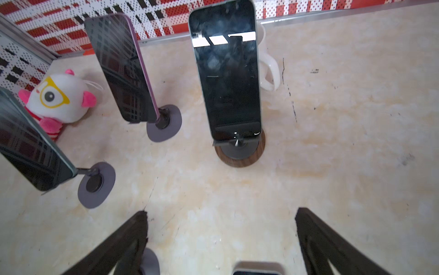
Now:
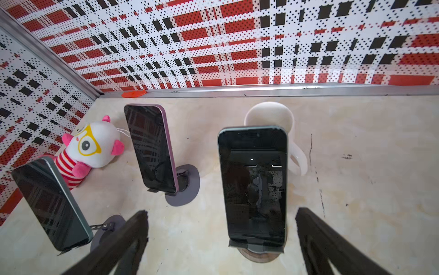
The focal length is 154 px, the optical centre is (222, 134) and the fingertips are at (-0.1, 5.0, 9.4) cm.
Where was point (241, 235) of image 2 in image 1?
[223, 126]
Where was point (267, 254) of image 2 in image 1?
[249, 158]
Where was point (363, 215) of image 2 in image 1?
[327, 113]
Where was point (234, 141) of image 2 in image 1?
[205, 24]
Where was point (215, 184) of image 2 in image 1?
[197, 116]
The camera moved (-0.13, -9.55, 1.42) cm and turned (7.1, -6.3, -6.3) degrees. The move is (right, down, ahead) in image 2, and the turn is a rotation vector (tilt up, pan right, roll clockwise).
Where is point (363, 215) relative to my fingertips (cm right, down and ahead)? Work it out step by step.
Match in image 1: (327, 113)
Lens distortion: small, but non-square pixels can throw off triangulation
Depth: about 23.4 cm
Right of the camera: about 21.5 cm
Down from the camera: about 11.6 cm
Offset = (right, down, depth) - fingertips = (21.5, 11.6, 23.4) - (-0.1, 5.0, 9.4) = (21.6, 6.6, 14.0) cm
Between the fingers? no
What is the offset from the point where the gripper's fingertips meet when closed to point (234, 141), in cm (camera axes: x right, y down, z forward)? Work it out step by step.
Match in image 1: (205, 24)
Lens distortion: small
Corrected for the turn = (205, 24) rotated by (-7.1, 6.3, 6.3) degrees = (233, 51)
Parallax in y = 51 - 141 = -90 px
Pixels from centre = 51 - 134 = -83 px
Depth = (focal length * move down - pixels from centre * move ahead) / parallax = (154 * (-9.55) - (-83) * 1.42) / (-90) = (-1470.7 - (-117.86)) / (-90) = -1352.84 / (-90) = 15.0 cm
Right of the camera = (x - centre x) * depth / focal length = (234 - 222) * 15.0 / 154 = 1.2 cm
Down from the camera = (y - centre y) * depth / focal length = (141 - 134) * 15.0 / 154 = 0.7 cm
Offset = (right, down, depth) - fingertips = (1.2, 0.7, 15.0) - (-0.1, 5.0, 9.4) = (1.3, -4.3, 5.6) cm
Between the fingers? no
